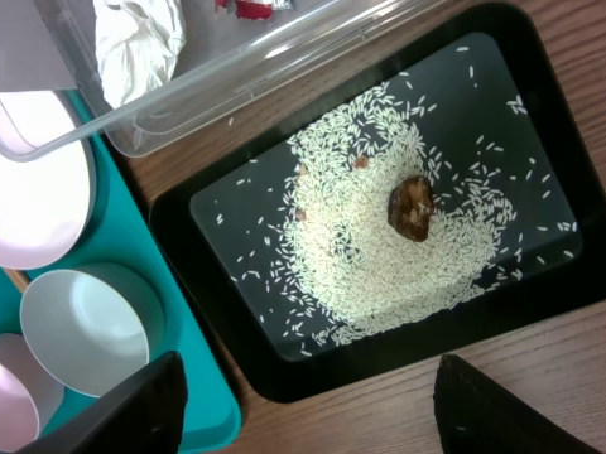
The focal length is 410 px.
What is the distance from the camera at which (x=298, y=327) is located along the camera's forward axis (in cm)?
34.1

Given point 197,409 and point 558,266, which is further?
point 197,409

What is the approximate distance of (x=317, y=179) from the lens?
0.974 ft

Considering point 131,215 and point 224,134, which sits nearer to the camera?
point 224,134

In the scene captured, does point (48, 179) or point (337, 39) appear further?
point (48, 179)

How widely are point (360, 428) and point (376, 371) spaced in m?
0.097

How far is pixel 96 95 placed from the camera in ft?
1.011

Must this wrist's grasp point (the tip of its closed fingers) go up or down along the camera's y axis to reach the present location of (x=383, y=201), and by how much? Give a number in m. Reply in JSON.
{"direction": "up", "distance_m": 0.053}

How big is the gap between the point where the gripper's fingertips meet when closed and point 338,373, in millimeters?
238

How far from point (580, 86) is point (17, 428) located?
57.0cm

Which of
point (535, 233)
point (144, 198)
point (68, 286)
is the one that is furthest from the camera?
point (68, 286)

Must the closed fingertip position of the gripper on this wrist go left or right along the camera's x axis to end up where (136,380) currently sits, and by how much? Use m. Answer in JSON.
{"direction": "left", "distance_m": 0.032}

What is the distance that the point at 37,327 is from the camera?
1.166 feet

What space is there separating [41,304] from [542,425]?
395 millimetres

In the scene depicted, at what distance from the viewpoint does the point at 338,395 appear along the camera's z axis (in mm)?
358

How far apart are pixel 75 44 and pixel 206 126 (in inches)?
4.36

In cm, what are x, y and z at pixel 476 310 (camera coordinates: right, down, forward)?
(12.6, 6.1, 29.4)

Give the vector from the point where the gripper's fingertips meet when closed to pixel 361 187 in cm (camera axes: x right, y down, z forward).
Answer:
(4.1, -6.3, 19.6)

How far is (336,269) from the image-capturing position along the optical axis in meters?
0.314

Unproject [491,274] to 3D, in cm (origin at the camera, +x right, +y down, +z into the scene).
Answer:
(13.5, 3.4, 28.9)

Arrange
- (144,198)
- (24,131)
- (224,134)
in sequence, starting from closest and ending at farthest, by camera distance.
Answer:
(24,131)
(224,134)
(144,198)

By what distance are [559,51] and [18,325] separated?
521mm

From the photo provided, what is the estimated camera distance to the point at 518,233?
276mm

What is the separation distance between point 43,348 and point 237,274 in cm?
18.6

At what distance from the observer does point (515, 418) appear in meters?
0.064

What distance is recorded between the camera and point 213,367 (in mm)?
361

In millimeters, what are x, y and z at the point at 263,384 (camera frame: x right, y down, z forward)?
(-32, 126, 329)
